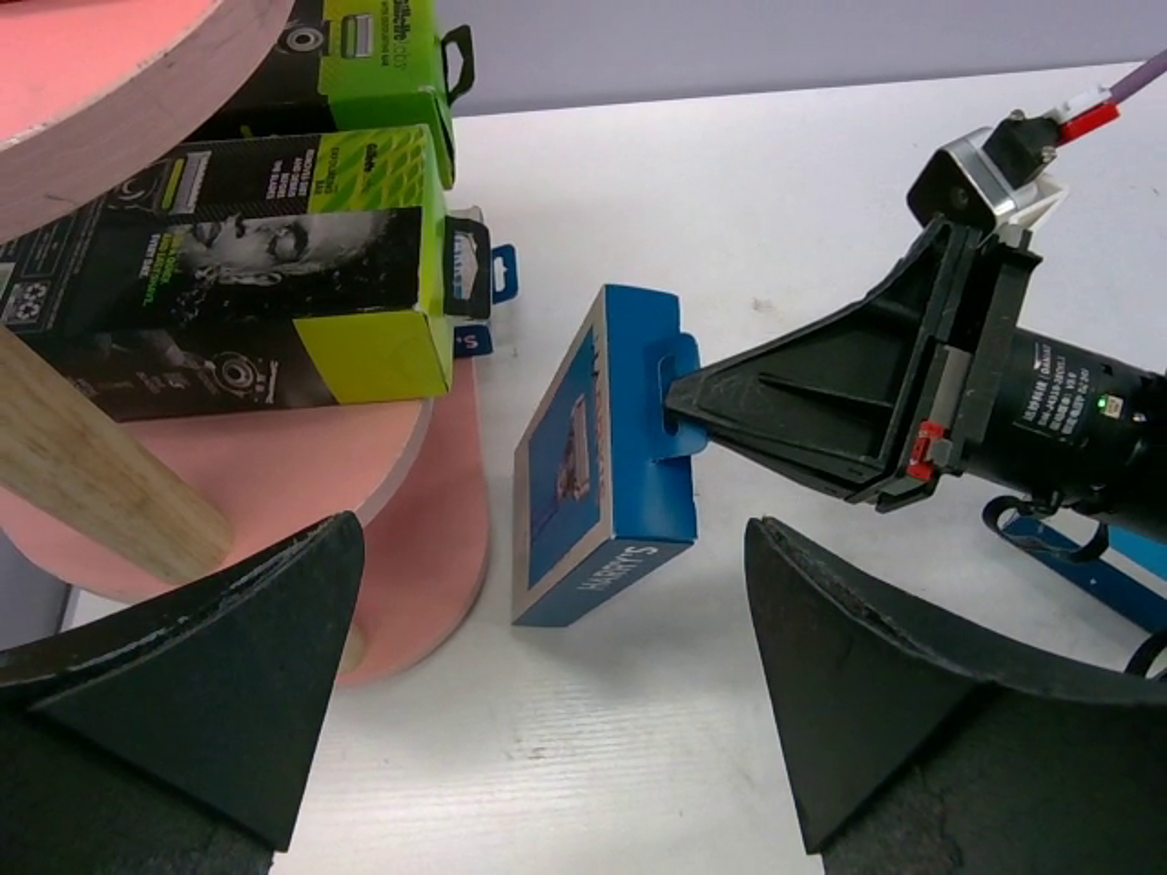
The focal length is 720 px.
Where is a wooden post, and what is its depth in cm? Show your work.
Pixel: (70, 463)
Edges: (52, 513), (123, 431)
Apparent size = √((123 − 52)² + (513 − 431)²) = 108 px
True size ≈ 2.8 cm
Depth = focal length × true size / apparent size = 720 × 2.8 / 108 = 18.7 cm
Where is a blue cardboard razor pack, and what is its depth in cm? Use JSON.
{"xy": [606, 511], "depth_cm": 26.0}
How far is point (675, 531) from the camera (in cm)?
25.5
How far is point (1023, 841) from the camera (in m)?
0.061
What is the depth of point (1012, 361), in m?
0.241
